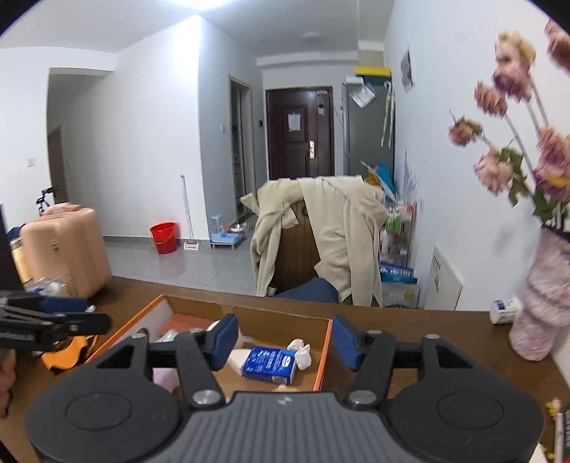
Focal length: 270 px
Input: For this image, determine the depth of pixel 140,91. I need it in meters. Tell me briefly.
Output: 2.31 metres.
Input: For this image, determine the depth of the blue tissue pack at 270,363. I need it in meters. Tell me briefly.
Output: 0.37 metres.
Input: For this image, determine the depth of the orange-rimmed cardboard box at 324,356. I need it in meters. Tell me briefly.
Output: 0.33 metres.
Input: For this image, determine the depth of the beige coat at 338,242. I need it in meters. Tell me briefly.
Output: 0.99 metres.
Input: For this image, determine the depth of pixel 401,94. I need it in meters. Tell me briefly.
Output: 1.92 metres.
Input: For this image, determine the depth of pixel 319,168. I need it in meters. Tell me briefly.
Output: 4.40 metres.
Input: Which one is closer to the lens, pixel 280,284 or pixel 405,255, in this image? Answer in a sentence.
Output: Pixel 280,284 is closest.
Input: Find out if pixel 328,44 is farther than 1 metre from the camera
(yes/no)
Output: Yes.
